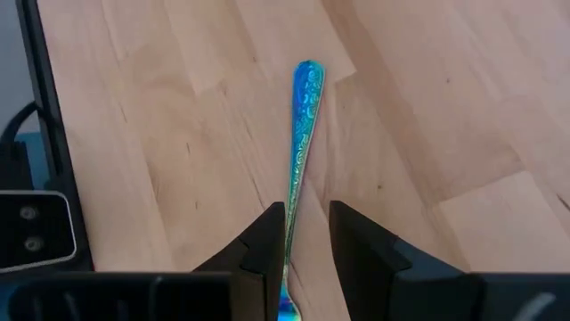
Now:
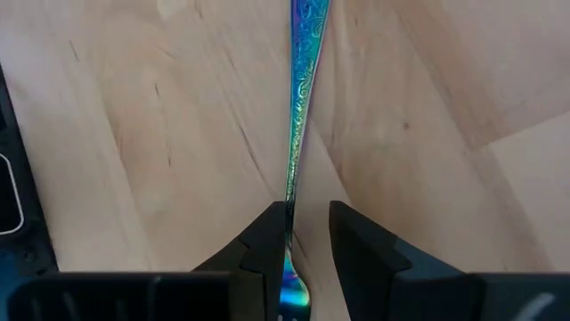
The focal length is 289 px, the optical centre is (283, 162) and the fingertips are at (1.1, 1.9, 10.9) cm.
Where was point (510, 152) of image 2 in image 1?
[455, 209]
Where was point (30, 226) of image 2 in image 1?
[80, 255]
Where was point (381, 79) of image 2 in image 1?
[361, 152]
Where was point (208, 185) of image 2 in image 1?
[226, 226]
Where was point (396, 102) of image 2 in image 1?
[372, 169]
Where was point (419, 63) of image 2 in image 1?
[390, 143]
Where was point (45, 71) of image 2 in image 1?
[98, 127]
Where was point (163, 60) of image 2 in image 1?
[194, 125]
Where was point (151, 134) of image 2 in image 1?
[182, 183]
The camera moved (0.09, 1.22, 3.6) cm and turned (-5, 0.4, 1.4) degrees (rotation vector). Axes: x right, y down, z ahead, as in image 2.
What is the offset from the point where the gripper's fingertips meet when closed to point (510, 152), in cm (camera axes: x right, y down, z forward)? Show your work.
In image 1: (455, 209)
Lens distortion: small
Without the rotation = (455, 209) rotated by (5, -0.4, -1.4) degrees = (451, 179)
Parallax in x = 451 − 510 = -59 px
Pixels from centre = 451 − 283 = 168 px
Depth = (focal length × move right − pixels from centre × move ahead) / parallax = (289 × 0.09 − 168 × 3.6) / (-59) = (26.01 − 604.8) / (-59) = -578.79 / (-59) = 9.8 cm
Right of the camera = (x − centre x) × depth / focal length = (510 − 283) × 9.8 / 289 = 7.7 cm
Down from the camera = (y − centre y) × depth / focal length = (152 − 162) × 9.8 / 289 = -0.3 cm
From the fingertips = (right, down, depth) − fingertips = (7.7, -0.3, 9.8) − (1.1, 1.9, 10.9) = (6.6, -2.2, -1.1) cm
If I closed now, would that point be between the fingertips? no
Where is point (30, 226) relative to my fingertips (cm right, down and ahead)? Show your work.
In image 1: (80, 255)
Lens distortion: small
Without the rotation = (80, 255) rotated by (5, -0.4, -1.4) degrees = (84, 233)
Parallax in x = 84 − 30 = 54 px
Pixels from centre = 84 − 283 = -199 px
Depth = (focal length × move right − pixels from centre × move ahead) / parallax = (289 × 0.09 − (-199) × 3.6) / 54 = (26.01 − (-716.4)) / 54 = 742.41 / 54 = 13.7 cm
Right of the camera = (x − centre x) × depth / focal length = (30 − 283) × 13.7 / 289 = -12.0 cm
Down from the camera = (y − centre y) × depth / focal length = (226 − 162) × 13.7 / 289 = 3.0 cm
From the fingertips = (right, down, depth) − fingertips = (-12.0, 3.0, 13.7) − (1.1, 1.9, 10.9) = (-13.1, 1.1, 2.8) cm
If I closed now, would that point be between the fingertips? no
